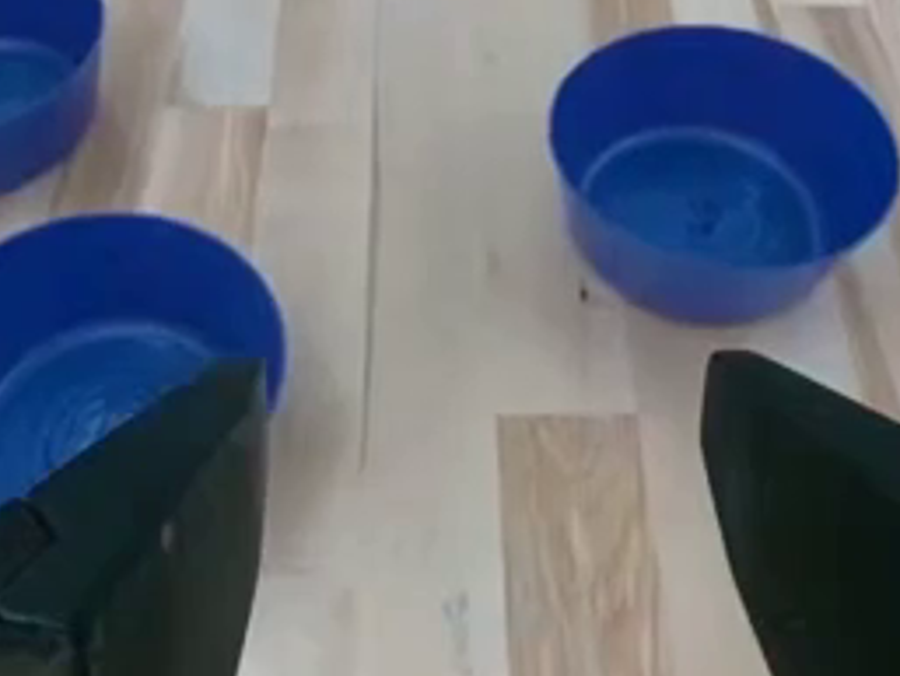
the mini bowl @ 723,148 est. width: 0.119 m
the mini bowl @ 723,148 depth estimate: 0.455 m
